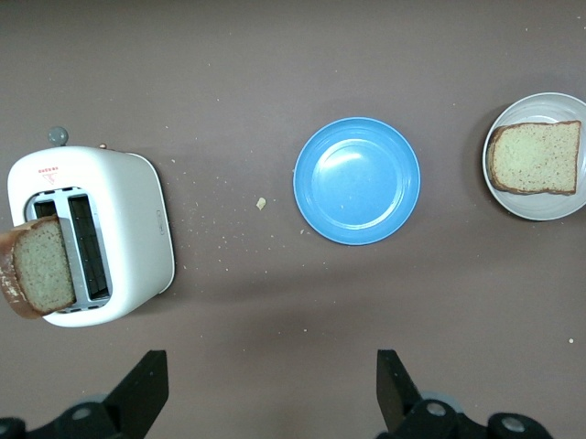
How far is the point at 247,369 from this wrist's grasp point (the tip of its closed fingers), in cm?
48.7

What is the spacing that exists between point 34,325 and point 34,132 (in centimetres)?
32.3

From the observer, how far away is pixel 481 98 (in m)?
0.568

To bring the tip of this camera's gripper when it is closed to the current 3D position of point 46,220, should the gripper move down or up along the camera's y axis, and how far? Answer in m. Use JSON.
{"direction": "up", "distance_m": 0.065}

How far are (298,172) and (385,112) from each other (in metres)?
0.172

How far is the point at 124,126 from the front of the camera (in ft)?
1.868

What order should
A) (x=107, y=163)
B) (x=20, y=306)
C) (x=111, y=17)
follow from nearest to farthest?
(x=20, y=306), (x=107, y=163), (x=111, y=17)

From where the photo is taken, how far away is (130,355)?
1.980 ft

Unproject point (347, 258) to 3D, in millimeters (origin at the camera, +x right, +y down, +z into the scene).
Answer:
(85, 58, 590)

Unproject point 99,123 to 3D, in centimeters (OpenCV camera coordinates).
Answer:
(-31.8, -16.2, 56.9)

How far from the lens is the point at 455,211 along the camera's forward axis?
1.915 ft

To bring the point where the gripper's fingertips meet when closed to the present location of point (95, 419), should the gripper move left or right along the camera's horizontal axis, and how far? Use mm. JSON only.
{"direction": "left", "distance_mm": 47}

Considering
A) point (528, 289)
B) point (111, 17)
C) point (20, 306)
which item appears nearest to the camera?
point (20, 306)

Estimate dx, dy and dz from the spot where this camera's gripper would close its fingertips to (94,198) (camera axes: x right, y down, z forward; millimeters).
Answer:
(-229, -93, 255)

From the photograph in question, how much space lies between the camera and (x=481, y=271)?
0.592 metres

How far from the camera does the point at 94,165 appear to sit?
1.373ft

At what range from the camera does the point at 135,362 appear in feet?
1.985

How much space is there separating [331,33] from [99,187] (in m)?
0.413

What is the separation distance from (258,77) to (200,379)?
514 millimetres

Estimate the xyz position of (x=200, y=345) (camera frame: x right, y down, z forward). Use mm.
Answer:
(-163, 208, 603)

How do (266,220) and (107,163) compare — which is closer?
(107,163)

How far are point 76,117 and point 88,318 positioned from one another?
0.334 meters

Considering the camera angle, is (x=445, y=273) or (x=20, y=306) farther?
(x=445, y=273)

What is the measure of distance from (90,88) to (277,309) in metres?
0.471

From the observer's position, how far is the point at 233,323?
599mm

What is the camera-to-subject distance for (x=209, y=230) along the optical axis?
1.919 feet
